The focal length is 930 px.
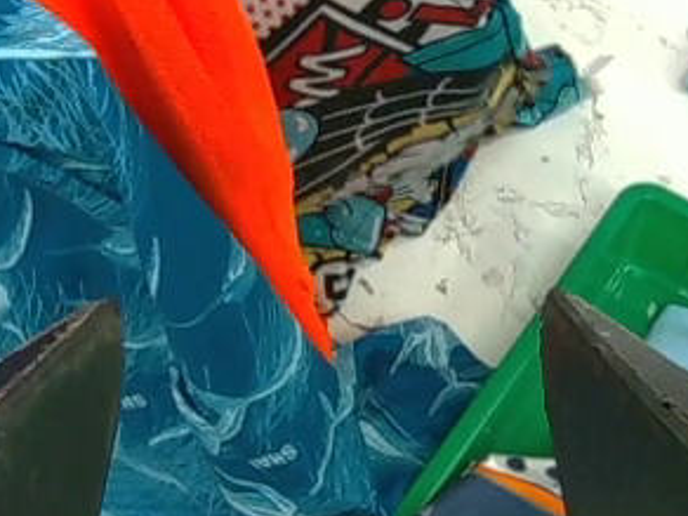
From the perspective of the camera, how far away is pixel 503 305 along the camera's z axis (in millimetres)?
556

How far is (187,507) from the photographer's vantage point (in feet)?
1.286

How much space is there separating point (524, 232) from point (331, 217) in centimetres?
14.7

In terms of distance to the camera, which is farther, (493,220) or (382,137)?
(493,220)

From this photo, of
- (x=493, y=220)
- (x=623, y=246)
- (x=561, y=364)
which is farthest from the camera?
(x=493, y=220)

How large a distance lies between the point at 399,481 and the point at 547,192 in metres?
0.229

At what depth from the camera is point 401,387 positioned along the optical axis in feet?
1.667

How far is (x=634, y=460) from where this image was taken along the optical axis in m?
0.103

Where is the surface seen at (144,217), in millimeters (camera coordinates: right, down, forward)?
(-47, -10, 217)

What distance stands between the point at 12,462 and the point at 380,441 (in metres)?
0.399

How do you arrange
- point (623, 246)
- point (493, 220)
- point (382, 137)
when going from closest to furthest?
point (382, 137) < point (623, 246) < point (493, 220)

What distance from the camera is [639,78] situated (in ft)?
2.097

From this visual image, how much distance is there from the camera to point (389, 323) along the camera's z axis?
54.7 cm

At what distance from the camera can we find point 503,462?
17.62 inches

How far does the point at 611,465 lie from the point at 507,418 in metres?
0.381

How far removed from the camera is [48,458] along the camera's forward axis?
0.368ft

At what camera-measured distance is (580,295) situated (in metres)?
0.501

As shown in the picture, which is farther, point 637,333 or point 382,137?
point 637,333

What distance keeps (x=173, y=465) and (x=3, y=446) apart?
0.250 meters

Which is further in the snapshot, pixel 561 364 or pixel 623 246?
pixel 623 246

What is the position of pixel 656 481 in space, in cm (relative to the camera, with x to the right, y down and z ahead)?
(3.2, 2.3, 9.6)

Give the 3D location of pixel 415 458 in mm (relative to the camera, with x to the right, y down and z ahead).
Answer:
(37, 102, 479)

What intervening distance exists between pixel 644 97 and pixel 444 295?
0.686 ft
